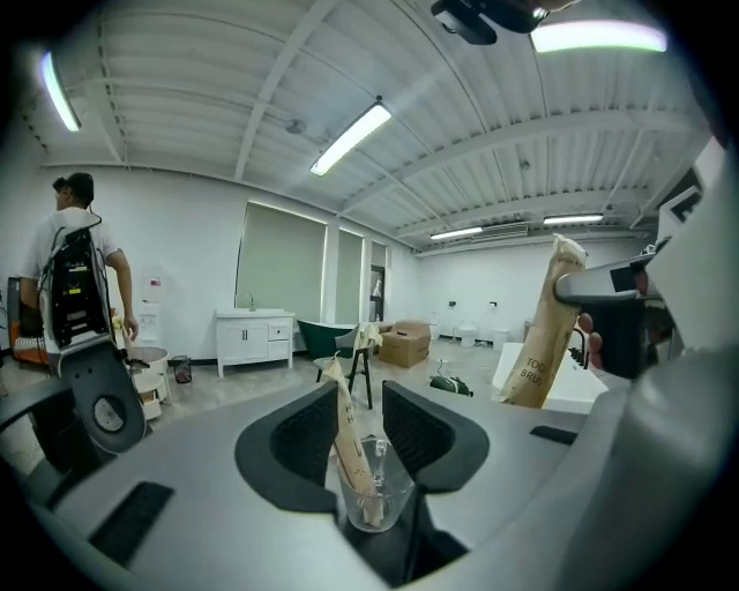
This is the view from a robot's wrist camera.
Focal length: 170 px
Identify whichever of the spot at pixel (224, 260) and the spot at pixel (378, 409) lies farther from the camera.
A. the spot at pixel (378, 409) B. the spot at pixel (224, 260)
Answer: B
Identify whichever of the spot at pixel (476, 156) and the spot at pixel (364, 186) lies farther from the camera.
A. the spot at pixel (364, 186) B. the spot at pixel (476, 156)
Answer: A
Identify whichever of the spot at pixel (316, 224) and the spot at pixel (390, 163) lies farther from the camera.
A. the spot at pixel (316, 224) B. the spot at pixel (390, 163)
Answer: A
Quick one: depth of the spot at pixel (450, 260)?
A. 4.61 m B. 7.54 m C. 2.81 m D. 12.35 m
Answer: A
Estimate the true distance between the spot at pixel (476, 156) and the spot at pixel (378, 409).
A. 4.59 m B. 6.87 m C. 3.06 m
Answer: C
